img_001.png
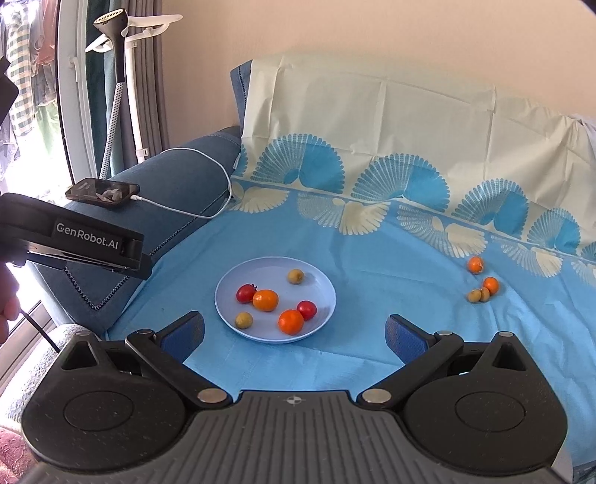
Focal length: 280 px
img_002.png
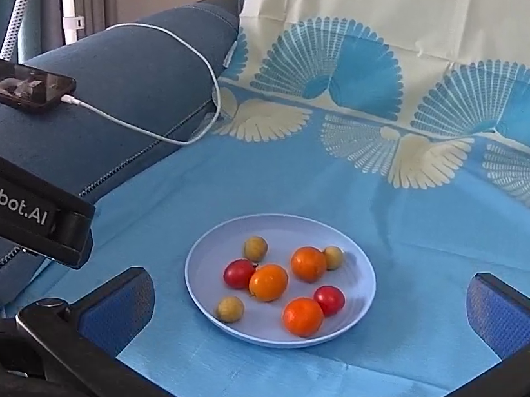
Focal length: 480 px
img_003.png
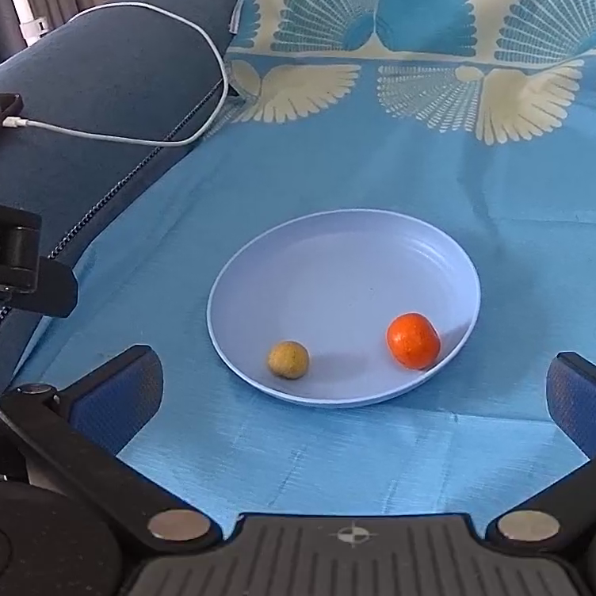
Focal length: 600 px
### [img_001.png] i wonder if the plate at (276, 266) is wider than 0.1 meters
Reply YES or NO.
YES

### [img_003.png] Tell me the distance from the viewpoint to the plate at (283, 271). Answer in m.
Around 0.460 meters

